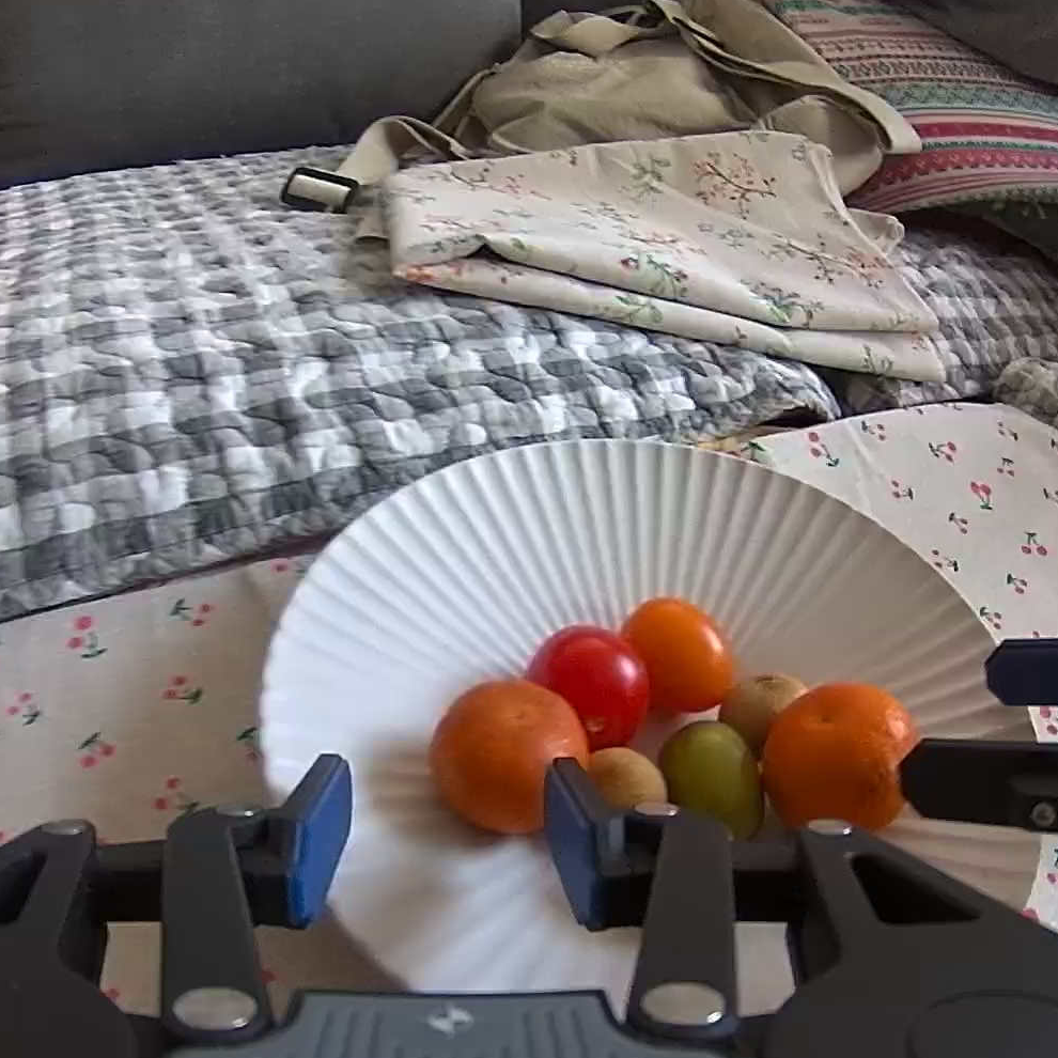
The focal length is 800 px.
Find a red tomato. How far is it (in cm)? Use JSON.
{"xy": [591, 681], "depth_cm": 20.0}
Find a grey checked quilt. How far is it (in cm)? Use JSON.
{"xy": [31, 383], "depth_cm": 26.9}
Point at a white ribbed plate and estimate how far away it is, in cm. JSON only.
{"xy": [566, 512], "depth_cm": 25.8}
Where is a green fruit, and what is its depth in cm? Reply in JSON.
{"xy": [715, 777], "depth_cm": 18.6}
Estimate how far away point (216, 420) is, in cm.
28.0
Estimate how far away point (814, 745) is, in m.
0.173
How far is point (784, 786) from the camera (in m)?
0.177
